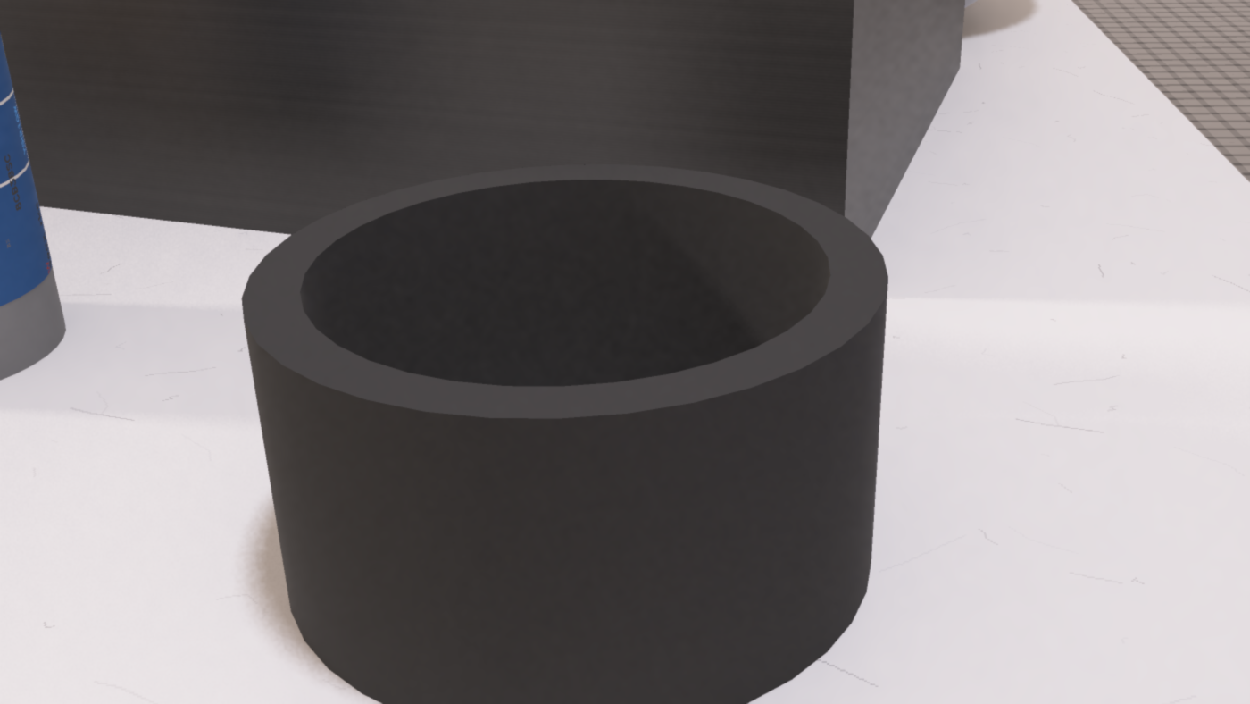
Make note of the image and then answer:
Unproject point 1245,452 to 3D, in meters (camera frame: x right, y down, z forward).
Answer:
(0.108, 0.018, 0.244)

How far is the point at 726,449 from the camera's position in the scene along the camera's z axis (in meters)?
0.17

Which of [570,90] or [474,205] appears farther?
[570,90]

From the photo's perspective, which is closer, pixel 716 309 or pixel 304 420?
pixel 304 420

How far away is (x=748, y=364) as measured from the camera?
0.17 m

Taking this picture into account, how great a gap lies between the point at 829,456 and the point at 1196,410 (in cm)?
10.9

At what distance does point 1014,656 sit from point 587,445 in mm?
74

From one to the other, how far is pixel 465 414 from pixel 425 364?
3.11 inches

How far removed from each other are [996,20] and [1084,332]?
0.28 metres

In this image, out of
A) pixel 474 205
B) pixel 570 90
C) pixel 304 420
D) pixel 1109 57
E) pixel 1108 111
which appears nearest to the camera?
pixel 304 420

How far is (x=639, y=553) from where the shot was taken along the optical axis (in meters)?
0.17

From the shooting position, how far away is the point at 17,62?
0.36 meters

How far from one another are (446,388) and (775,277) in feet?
0.24

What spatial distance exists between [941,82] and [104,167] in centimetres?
24.6

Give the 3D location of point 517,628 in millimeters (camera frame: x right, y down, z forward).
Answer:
(-14, 35, 175)

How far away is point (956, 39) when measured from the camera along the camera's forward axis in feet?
1.50

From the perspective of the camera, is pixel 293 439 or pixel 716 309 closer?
pixel 293 439

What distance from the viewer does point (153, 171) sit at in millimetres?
358

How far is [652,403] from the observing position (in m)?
0.16

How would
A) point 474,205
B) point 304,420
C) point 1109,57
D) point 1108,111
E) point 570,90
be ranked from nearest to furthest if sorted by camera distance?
point 304,420, point 474,205, point 570,90, point 1108,111, point 1109,57

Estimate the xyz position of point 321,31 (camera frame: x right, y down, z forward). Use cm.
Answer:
(-7.0, -7.4, 32.4)

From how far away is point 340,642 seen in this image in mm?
192

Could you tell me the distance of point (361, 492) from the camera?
17.5 cm
